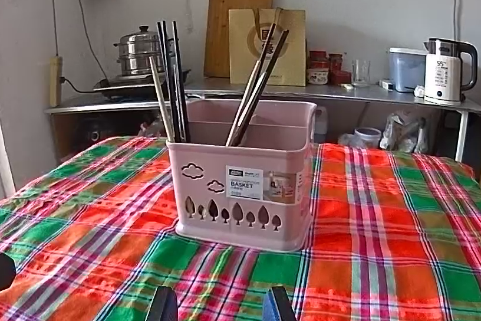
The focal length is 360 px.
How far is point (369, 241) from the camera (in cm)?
37.4
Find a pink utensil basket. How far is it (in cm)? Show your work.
Position in the image: (247, 196)
Endpoints: (171, 171), (310, 177)
Apparent size = sqrt((310 - 171)^2 + (177 - 171)^2) = 139 px
Actual size ≈ 14.6 cm
Distance from the camera = focal length * actual size / apparent size = 360 * 14.6 / 139 = 37.8 cm
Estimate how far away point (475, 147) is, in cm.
113.8
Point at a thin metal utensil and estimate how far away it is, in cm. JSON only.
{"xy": [267, 73], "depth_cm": 34.8}
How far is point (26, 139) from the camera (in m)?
1.415
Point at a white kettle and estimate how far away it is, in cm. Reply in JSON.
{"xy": [444, 87], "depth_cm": 104.9}
